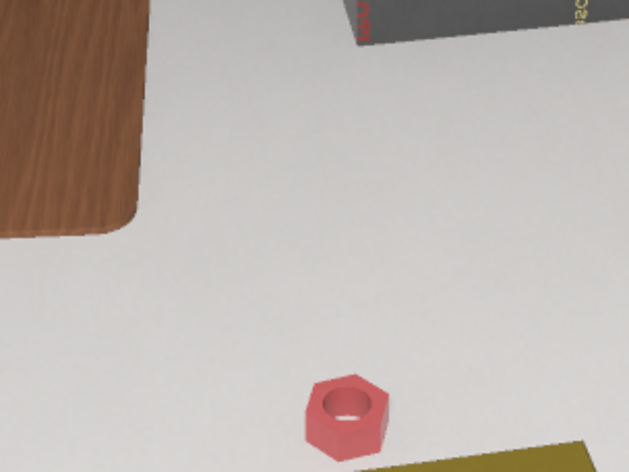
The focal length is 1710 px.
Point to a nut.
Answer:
(346, 402)

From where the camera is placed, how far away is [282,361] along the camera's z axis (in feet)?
1.242

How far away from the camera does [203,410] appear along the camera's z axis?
0.367 meters

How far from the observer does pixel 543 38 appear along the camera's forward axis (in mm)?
481

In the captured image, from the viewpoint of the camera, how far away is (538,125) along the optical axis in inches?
17.65

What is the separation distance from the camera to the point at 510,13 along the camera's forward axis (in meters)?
0.480

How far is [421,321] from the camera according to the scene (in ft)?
1.274
